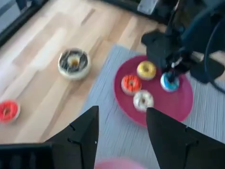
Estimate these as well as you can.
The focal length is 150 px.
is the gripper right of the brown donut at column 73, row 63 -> Yes
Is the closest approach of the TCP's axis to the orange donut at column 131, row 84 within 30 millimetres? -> No
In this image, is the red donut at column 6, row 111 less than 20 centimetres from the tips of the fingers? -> No
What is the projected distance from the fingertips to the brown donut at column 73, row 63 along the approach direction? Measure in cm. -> 28.2 centimetres
